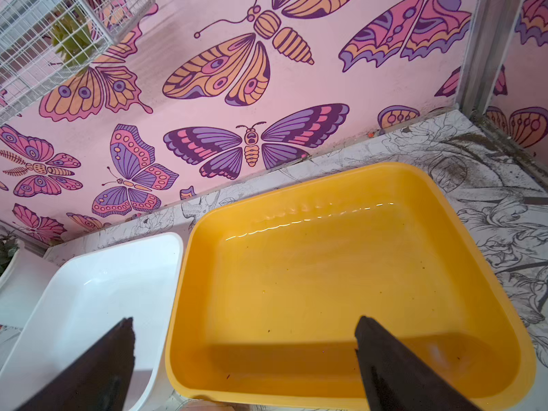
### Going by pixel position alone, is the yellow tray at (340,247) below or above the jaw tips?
In the photo, the yellow tray at (340,247) is above the jaw tips.

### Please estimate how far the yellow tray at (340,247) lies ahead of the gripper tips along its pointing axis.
219 millimeters from the fingertips.

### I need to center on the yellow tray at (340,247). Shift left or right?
right

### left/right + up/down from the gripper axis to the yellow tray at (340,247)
The gripper should go 141 millimeters right and 123 millimeters down.

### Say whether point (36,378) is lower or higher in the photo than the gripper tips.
Point (36,378) is lower in the photo.

